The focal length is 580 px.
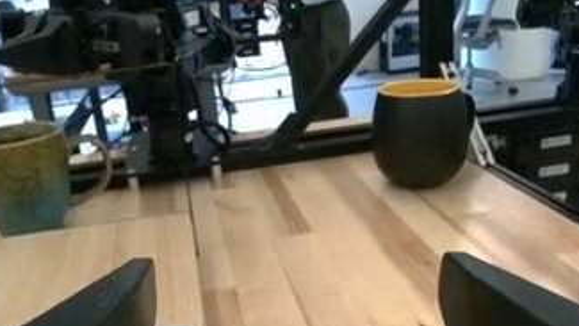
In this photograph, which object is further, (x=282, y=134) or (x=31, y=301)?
(x=282, y=134)

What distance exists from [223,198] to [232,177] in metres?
0.073

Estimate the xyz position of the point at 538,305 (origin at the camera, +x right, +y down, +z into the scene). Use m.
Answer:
(0.035, 0.020, 0.083)

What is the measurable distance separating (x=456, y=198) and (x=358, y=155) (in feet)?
0.622

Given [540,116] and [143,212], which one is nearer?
[143,212]

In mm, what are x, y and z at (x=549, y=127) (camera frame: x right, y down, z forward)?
(376, -51, 875)

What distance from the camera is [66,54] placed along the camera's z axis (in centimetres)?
55.0

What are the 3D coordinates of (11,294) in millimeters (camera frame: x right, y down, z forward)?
(-198, 94, 390)

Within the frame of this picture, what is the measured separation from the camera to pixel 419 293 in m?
0.466

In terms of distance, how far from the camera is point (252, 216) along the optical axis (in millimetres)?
632

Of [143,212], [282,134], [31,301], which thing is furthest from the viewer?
[282,134]

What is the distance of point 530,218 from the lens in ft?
1.921

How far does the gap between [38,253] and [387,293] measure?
28.5cm

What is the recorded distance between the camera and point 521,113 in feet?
2.870

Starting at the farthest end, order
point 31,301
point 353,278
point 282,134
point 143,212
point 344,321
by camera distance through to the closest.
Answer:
point 282,134 → point 143,212 → point 353,278 → point 344,321 → point 31,301

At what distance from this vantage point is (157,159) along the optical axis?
74.9cm

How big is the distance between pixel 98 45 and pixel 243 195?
24.5 cm

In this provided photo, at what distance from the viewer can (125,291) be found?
8.6 centimetres

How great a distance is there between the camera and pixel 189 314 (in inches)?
14.23

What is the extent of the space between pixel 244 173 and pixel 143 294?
2.232ft

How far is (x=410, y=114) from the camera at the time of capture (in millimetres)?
646
